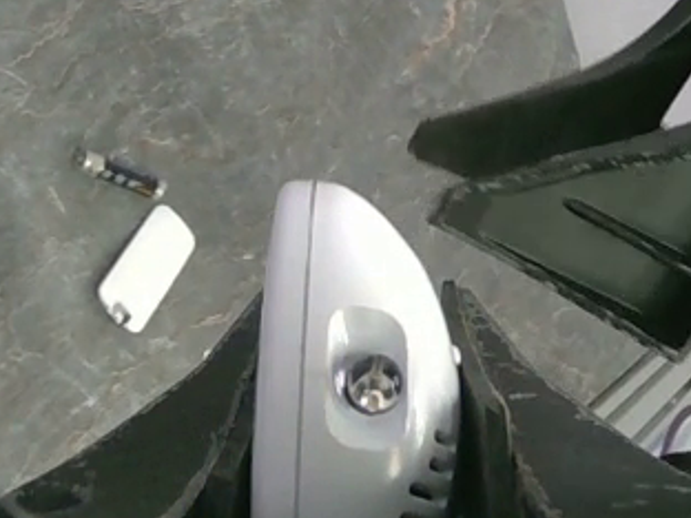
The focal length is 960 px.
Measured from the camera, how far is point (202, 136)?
462mm

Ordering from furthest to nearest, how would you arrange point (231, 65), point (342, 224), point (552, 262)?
point (231, 65), point (552, 262), point (342, 224)

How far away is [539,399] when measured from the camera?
100 millimetres

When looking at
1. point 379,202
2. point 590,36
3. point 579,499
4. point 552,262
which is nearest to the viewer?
point 579,499

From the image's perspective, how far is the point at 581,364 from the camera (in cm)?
71.2

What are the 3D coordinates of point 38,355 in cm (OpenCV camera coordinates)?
(-12.0, 3.7, 38.4)

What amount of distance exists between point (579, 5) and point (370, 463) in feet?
2.536

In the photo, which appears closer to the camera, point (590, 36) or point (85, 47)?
point (85, 47)

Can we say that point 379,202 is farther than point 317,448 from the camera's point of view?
Yes

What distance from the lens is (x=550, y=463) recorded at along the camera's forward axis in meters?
0.083

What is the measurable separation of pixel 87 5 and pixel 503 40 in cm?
36.4

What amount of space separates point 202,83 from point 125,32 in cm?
4.7

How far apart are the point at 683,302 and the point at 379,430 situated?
0.673ft

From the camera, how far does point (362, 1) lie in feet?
1.882

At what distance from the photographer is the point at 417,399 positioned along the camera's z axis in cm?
9.3

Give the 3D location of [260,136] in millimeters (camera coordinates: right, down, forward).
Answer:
(-43, -64, 492)

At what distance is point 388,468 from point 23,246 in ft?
1.059

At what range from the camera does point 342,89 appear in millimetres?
547

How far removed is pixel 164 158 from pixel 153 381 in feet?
0.334

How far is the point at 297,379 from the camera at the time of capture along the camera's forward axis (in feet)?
0.304

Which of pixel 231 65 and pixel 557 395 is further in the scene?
pixel 231 65

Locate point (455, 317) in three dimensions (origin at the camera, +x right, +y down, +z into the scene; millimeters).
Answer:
(15, 8, 131)

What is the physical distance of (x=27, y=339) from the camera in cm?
38.1
